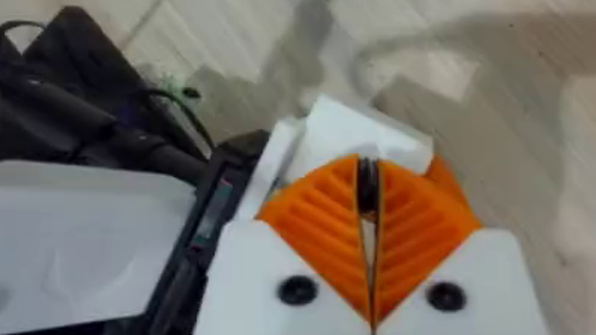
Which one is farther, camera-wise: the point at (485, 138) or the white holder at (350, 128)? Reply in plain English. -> The point at (485, 138), it's more distant.
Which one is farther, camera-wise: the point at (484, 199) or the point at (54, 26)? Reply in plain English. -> The point at (54, 26), it's more distant.
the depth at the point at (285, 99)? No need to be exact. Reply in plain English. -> Close to 16 in.
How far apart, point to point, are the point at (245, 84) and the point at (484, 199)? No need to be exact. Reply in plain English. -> I get 8 in.
